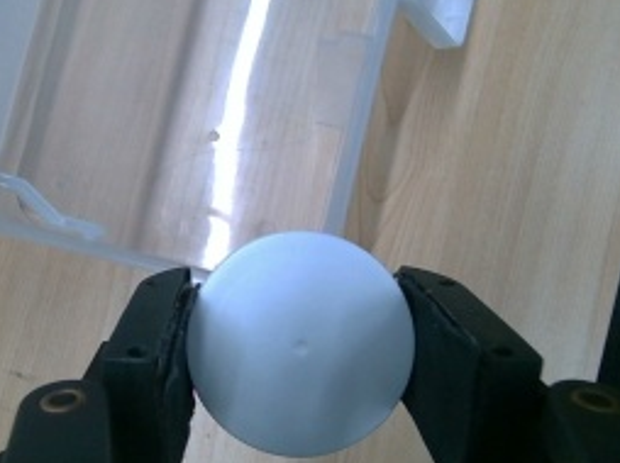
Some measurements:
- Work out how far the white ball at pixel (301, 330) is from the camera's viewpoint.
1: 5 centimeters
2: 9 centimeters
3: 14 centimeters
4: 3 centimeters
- 2
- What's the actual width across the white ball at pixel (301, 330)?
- 4 centimeters.
